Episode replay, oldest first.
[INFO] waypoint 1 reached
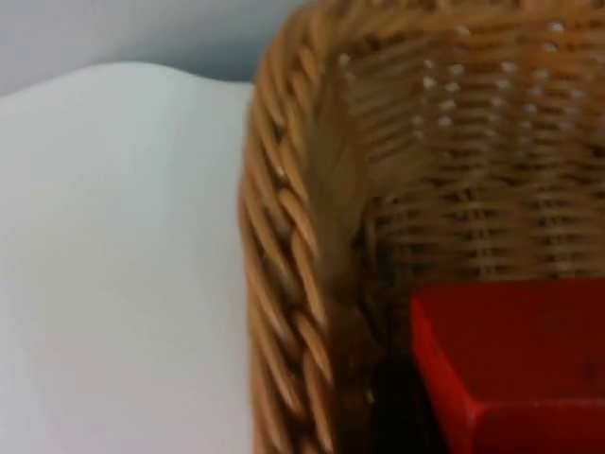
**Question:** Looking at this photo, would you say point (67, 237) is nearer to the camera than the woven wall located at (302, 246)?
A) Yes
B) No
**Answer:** B

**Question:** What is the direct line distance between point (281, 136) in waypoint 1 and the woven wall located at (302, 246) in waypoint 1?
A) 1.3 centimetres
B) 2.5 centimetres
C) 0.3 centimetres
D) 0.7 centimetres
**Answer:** B

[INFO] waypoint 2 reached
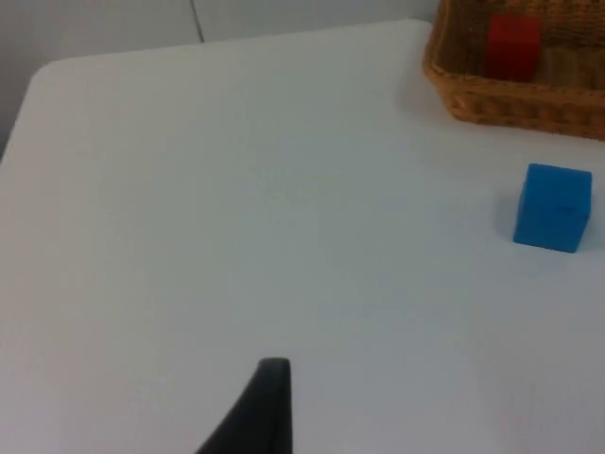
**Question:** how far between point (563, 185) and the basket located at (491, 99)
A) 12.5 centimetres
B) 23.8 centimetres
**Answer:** A

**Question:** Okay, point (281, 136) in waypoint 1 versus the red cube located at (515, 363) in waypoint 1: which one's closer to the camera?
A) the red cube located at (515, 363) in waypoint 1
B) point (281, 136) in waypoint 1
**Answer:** A

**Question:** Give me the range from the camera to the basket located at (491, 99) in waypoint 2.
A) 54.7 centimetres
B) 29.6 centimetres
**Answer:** A

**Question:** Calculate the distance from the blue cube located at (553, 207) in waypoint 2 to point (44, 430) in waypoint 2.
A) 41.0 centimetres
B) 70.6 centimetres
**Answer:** A

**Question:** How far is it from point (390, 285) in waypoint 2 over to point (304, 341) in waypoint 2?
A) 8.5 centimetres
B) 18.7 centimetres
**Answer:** A

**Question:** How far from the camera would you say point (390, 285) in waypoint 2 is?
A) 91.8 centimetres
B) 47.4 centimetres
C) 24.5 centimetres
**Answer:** B

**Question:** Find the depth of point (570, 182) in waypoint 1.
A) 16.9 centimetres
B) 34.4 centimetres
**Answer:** A

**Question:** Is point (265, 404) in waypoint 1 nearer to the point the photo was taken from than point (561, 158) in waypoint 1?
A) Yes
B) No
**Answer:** A

